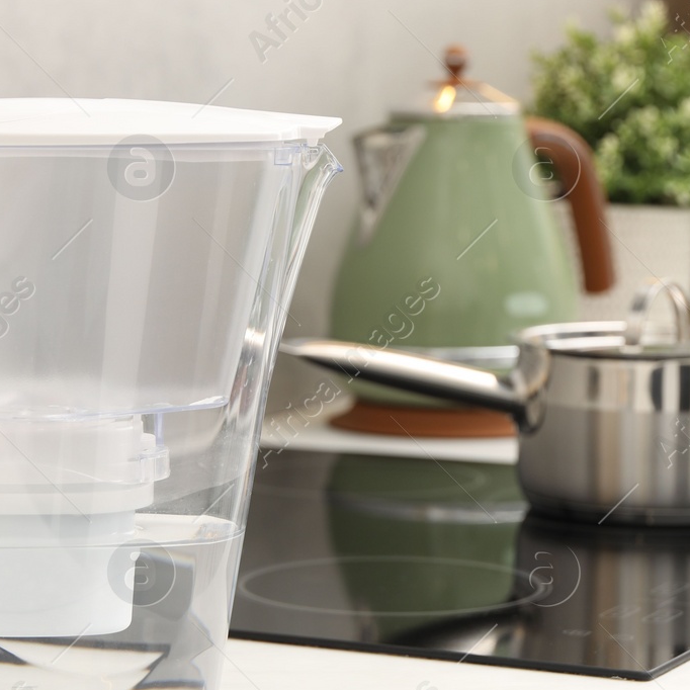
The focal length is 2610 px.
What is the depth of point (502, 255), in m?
1.748
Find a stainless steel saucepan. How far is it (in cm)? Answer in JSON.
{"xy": [623, 414], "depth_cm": 142.3}
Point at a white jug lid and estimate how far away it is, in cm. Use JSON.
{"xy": [47, 125], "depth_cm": 100.5}
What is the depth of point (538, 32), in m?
2.141
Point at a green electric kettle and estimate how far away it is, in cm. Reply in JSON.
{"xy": [462, 244], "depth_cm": 174.5}
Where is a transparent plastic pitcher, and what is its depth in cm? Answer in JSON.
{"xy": [19, 405], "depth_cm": 101.5}
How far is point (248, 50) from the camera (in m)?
1.765
